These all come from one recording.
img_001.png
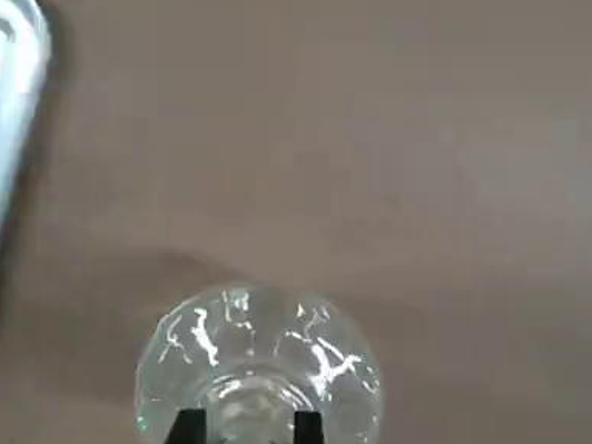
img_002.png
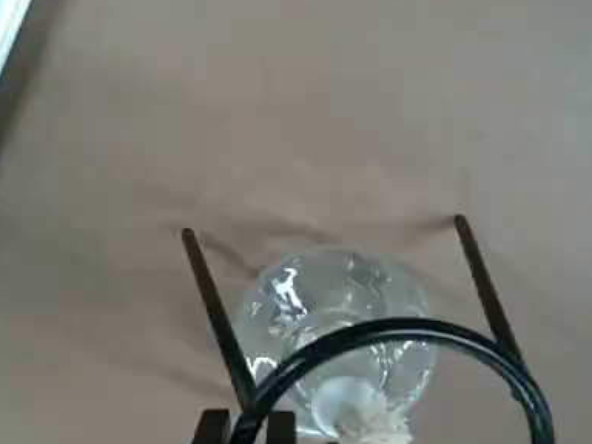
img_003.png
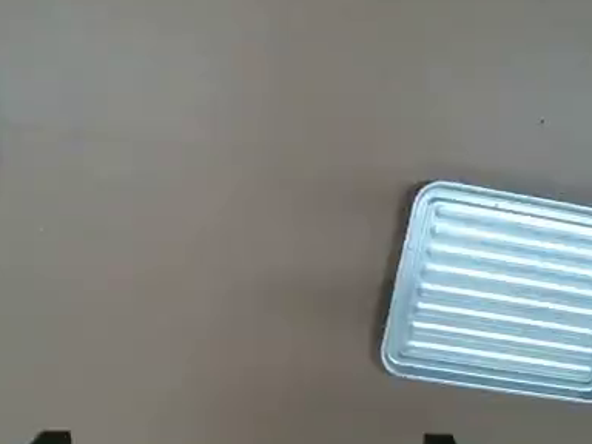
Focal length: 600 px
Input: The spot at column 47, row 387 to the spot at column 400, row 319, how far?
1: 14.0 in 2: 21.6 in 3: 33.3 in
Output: 1
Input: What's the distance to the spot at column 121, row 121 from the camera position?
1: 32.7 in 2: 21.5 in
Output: 2
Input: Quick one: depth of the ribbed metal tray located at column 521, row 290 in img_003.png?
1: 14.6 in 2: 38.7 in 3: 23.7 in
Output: 3
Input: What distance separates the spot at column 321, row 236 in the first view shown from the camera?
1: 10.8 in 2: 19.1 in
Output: 1
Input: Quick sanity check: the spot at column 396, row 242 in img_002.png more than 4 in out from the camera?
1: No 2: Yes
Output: 2
